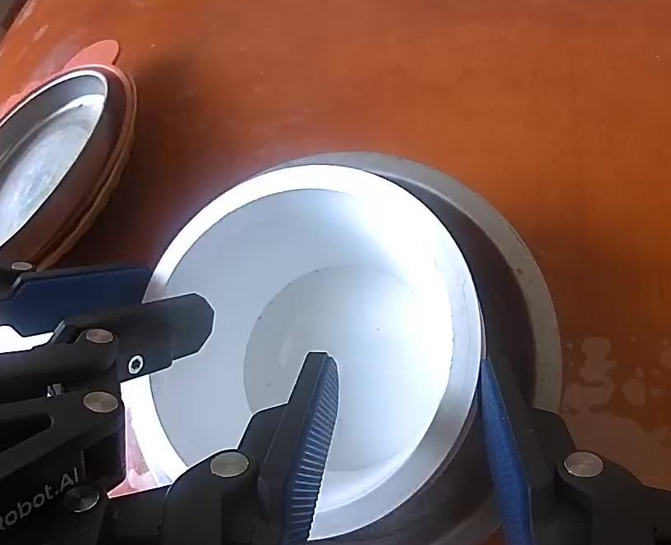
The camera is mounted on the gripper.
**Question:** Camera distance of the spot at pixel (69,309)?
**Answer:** Roughly 14 cm.

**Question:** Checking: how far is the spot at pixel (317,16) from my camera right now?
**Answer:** Somewhere near 27 cm.

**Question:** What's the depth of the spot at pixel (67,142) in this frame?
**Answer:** Depth: 27 cm.

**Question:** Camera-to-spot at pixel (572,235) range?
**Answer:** About 19 cm.

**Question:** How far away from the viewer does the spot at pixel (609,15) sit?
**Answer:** Roughly 21 cm.

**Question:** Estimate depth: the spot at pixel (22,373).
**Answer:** Its depth is about 9 cm.

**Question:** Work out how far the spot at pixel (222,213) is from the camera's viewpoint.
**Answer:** Estimated at 16 cm.

